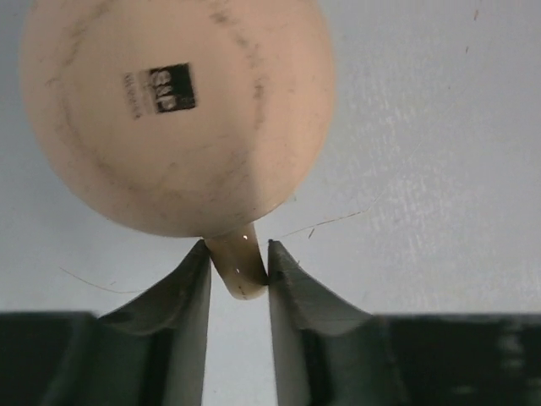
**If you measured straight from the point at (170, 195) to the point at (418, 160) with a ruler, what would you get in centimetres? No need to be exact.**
14 cm.

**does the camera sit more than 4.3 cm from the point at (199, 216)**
Yes.

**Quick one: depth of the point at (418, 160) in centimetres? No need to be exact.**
19 cm.

